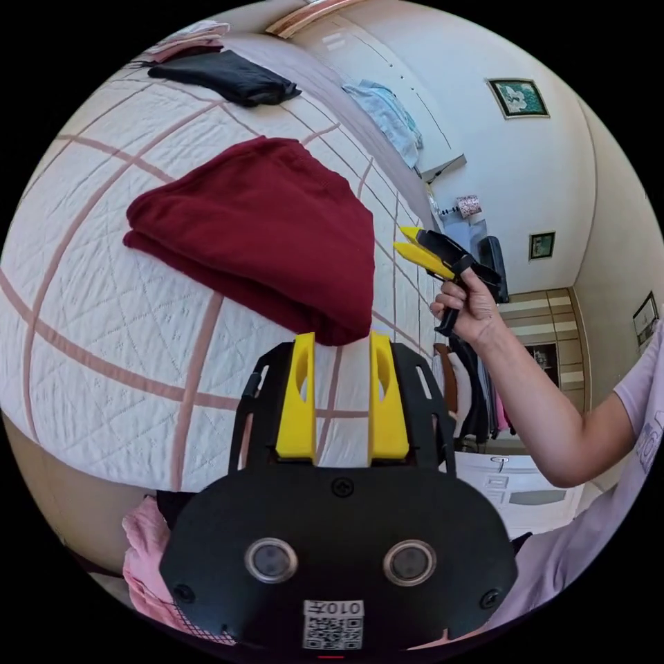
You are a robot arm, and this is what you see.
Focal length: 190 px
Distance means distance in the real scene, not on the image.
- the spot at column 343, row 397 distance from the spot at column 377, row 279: 0.242 m
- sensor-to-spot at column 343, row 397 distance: 0.268 m
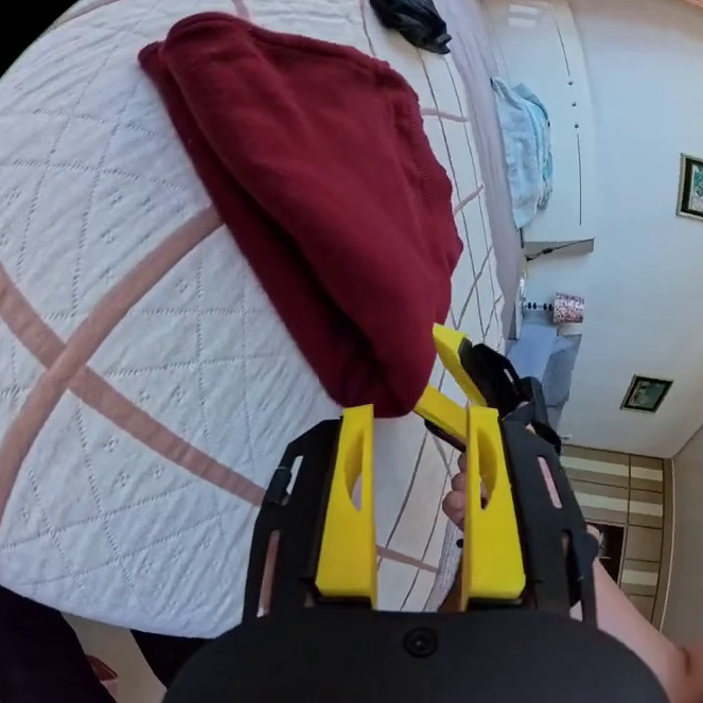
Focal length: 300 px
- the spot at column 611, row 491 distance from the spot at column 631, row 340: 2.108 m
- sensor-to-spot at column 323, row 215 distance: 0.145 m
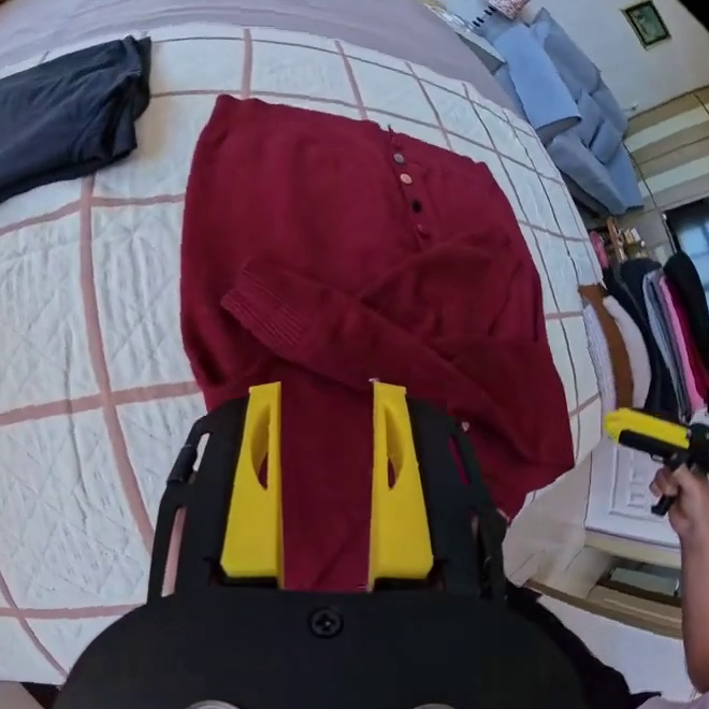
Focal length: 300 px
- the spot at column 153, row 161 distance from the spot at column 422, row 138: 0.391 m
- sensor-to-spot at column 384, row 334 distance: 0.263 m
